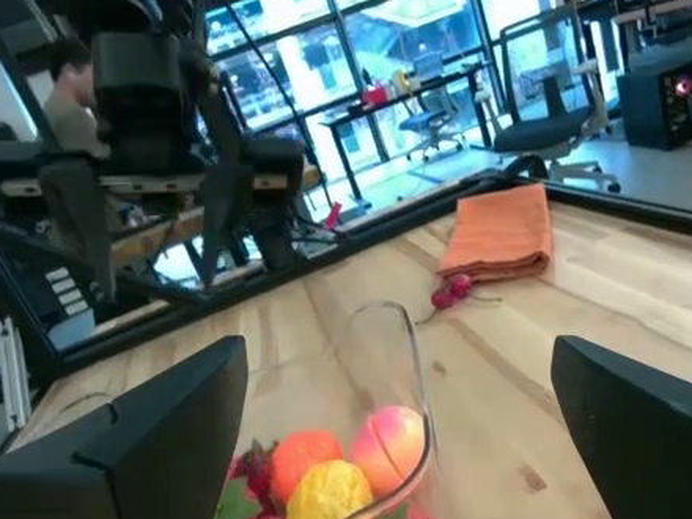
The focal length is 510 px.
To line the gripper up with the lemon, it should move 2.9 cm to the left and 15.1 cm down.
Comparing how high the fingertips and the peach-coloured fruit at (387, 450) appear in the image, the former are higher.
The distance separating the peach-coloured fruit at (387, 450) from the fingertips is 20.4 cm.
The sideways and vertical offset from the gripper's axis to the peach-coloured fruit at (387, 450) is 0.2 cm to the right and 14.5 cm down.
